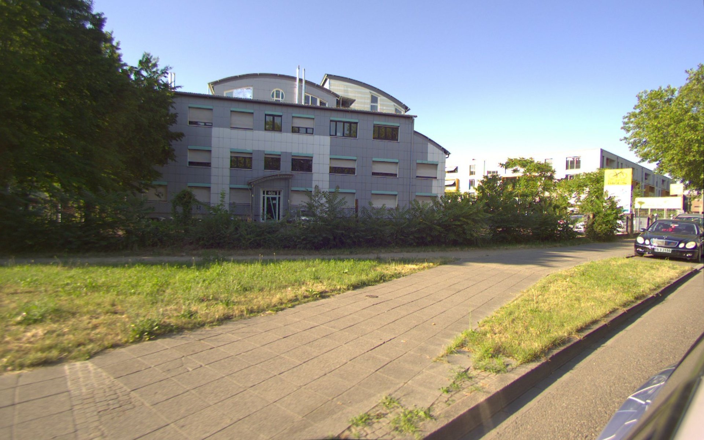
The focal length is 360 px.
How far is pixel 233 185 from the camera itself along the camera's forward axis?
31.8 metres

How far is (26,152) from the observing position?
11984 mm

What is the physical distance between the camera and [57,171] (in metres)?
13.4

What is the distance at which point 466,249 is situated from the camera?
13029 millimetres

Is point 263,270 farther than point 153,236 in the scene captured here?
No

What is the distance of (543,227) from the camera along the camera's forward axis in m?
16.5

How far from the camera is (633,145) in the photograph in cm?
3959

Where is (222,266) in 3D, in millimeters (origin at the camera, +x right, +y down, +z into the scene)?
(-2522, 992, 7344)

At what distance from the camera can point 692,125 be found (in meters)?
30.2

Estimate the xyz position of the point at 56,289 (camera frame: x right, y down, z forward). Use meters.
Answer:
(-4.28, 1.04, 5.35)

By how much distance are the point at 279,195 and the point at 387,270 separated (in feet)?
87.0

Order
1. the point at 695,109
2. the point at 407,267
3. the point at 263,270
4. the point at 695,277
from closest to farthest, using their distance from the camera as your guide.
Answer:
the point at 263,270
the point at 407,267
the point at 695,277
the point at 695,109

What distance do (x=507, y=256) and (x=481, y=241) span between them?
3.00 m

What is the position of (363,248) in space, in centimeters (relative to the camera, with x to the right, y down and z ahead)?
(56, 106, 1233)

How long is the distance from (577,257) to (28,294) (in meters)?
13.0

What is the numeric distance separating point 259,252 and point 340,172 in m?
23.5

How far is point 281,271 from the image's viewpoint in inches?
288

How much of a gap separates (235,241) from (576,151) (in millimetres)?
69393

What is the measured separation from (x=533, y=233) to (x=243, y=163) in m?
24.3

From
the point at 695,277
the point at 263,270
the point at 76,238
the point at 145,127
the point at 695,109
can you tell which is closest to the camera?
the point at 263,270

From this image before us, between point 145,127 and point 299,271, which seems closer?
point 299,271

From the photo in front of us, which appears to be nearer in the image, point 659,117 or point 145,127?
point 145,127

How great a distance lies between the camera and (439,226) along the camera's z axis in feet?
43.5
